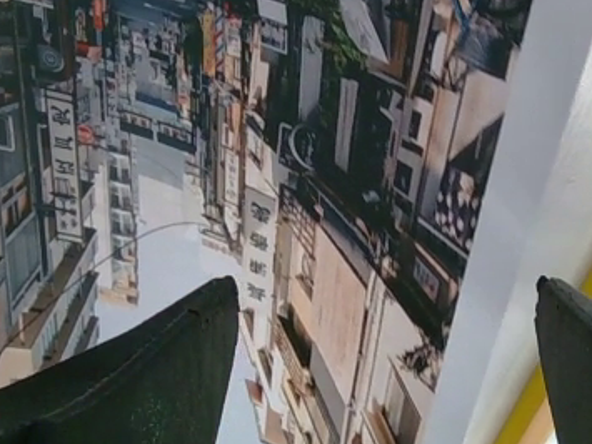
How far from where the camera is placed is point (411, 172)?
8.03 inches

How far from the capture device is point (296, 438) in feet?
0.964

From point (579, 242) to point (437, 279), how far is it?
12.7 centimetres

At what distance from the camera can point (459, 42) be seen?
173mm

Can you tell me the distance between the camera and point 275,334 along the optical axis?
27.8 centimetres

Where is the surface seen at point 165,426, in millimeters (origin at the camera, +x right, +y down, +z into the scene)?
(-21, 33, 110)

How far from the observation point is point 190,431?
123 mm

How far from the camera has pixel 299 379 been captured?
275mm

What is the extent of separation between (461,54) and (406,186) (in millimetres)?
49

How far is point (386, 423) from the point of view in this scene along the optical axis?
9.46 inches

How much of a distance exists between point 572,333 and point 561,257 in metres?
0.198

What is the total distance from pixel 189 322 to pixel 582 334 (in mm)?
70

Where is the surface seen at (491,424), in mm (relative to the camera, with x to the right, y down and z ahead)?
(106, 110, 347)

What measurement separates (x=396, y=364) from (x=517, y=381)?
0.457ft

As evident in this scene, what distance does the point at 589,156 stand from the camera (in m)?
0.280

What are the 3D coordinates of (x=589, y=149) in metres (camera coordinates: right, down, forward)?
(0.130, -0.033, 0.278)

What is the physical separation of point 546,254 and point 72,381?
253 millimetres

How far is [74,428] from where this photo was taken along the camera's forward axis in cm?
8.1
